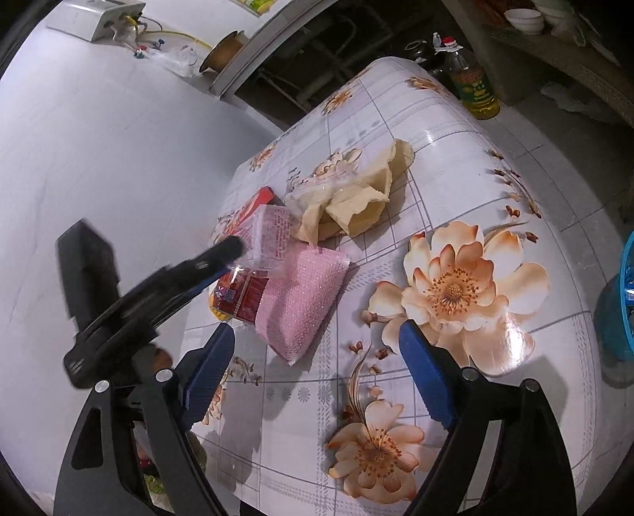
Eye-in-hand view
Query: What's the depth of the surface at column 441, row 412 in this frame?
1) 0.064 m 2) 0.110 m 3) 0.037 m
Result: 1
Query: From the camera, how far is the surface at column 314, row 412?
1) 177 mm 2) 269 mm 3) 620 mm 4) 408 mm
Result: 1
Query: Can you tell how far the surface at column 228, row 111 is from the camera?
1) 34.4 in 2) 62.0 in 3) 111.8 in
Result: 1
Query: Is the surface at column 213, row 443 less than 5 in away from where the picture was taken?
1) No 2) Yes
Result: 1
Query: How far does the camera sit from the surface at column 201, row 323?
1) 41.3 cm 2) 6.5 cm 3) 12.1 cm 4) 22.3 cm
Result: 1
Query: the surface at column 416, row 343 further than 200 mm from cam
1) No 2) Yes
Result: 1
